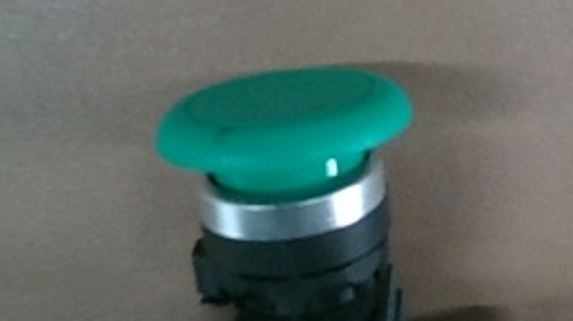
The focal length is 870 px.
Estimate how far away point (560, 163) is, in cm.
15.7
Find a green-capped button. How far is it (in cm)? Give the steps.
Location: (282, 134)
Edges: (159, 148), (405, 123)
Size in pixels = sqrt((405 - 159)^2 + (148 - 123)^2) = 247 px
True size: about 3.7 cm
Distance from the camera = focal length * true size / size in pixels = 870 * 3.7 / 247 = 13.0 cm
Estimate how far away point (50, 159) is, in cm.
16.1
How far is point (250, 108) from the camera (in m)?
0.137
